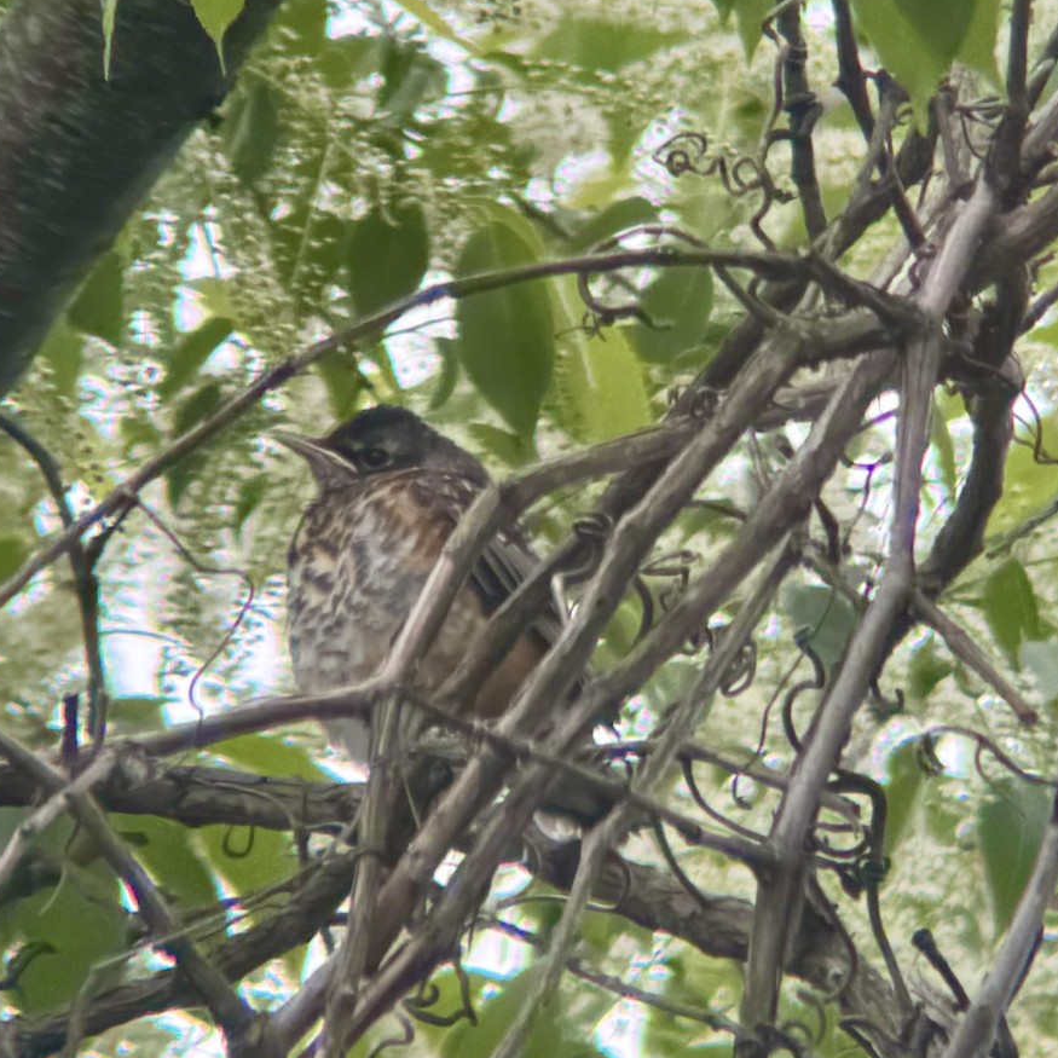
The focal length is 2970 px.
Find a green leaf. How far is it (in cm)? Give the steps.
Position in the image: (507, 324)
Edge pixels: (498, 214), (525, 437)
Size in the image = √((525 − 498)² + (437 − 214)²) = 225 px
True size ≈ 8.5 cm
Depth = focal length × true size / size in the image = 2970 × 8.5 / 225 = 112.2 cm
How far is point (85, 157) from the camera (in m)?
1.03
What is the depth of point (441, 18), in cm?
118.4
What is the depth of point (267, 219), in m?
1.17
